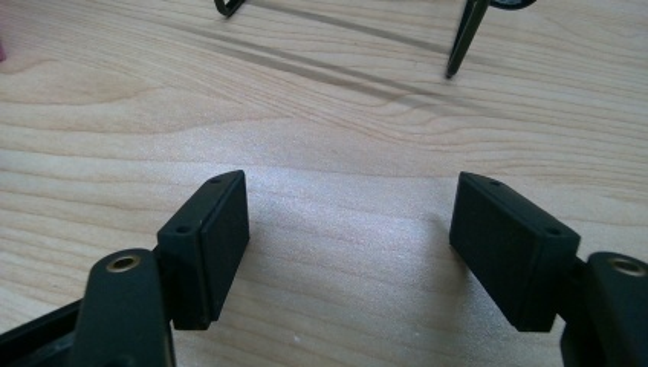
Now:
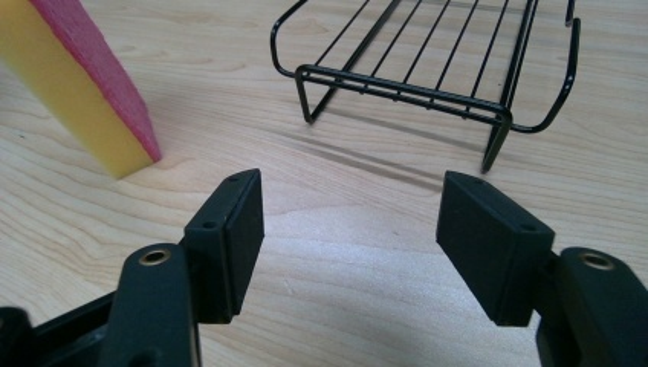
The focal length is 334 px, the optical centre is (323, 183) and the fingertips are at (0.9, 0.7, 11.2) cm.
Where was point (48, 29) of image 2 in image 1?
out of view
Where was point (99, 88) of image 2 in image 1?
out of view
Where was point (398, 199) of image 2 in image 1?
[339, 110]
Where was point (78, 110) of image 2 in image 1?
out of view
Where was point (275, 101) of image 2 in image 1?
out of view
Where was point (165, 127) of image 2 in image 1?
[14, 18]
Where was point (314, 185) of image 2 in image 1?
[227, 93]
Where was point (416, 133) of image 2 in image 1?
[365, 31]
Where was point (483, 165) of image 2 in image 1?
[448, 69]
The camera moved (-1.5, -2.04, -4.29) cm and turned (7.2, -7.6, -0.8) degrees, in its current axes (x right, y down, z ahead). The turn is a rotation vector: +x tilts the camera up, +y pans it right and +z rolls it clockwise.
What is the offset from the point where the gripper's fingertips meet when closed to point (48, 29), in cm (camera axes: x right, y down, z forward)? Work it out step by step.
Match in image 1: out of view, so can't triangulate
Depth ≈ 13.7 cm
Right of the camera = (x - centre x) × depth / focal length = (48 - 323) × 13.7 / 334 = -11.3 cm
Down from the camera = (y - centre y) × depth / focal length = (29 - 183) × 13.7 / 334 = -6.3 cm
From the fingertips = (right, down, depth) - fingertips = (-11.3, -6.3, 13.7) - (0.9, 0.7, 11.2) = (-12.2, -7.0, 2.5) cm
Would the fingertips close on that exact spot? no
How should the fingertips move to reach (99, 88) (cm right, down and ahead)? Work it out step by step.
Match in image 1: out of view, so can't triangulate
Depth ≈ 16.1 cm
Right of the camera ≈ -11.0 cm
Down from the camera ≈ -4.6 cm
From the fingertips = (right, down, depth) - fingertips = (-11.0, -4.6, 16.1) - (0.9, 0.7, 11.2) = (-11.9, -5.3, 4.9) cm
Would the fingertips close on that exact spot? no
